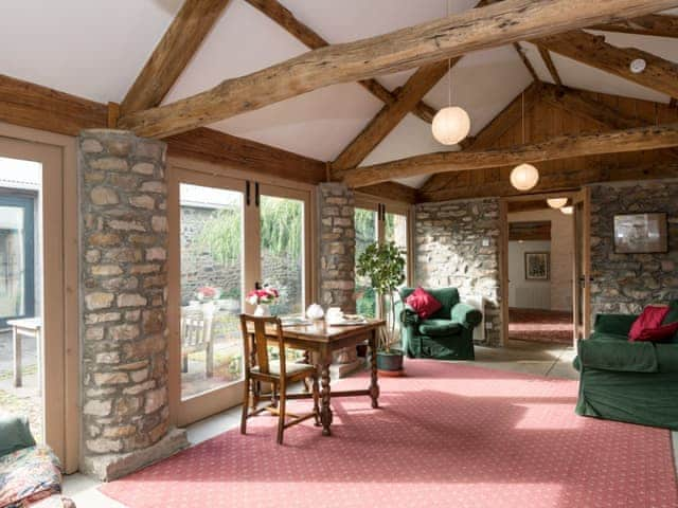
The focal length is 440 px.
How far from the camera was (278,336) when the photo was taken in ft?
11.1

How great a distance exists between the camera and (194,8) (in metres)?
2.81

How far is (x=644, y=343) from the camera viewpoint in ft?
12.1

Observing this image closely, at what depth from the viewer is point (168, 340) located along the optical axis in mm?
3588

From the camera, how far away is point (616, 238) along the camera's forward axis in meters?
5.74

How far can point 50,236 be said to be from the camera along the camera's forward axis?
2.84m

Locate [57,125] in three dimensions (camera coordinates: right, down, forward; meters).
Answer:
(-1.81, -0.83, 2.82)

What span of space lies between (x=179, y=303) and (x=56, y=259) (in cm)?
103

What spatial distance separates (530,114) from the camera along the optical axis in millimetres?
6496

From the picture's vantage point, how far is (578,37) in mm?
3869

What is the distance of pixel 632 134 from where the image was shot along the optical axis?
3.92 metres

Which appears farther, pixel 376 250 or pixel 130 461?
pixel 376 250

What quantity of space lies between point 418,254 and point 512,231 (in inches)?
182

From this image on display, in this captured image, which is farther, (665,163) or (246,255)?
(665,163)

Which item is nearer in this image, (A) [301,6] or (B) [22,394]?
(B) [22,394]

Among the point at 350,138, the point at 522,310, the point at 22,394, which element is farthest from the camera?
the point at 522,310

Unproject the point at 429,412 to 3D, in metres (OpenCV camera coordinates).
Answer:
(0.83, 1.45, 4.02)

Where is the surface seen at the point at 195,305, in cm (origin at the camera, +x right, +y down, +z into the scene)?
(-126, 45, 386)

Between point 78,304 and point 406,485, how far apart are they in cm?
245

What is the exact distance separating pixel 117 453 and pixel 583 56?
4906 mm

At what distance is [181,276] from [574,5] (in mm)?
3246

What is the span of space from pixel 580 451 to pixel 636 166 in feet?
13.7

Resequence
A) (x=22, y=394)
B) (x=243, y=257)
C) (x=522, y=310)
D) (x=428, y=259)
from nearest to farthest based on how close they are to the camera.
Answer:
(x=22, y=394)
(x=243, y=257)
(x=428, y=259)
(x=522, y=310)
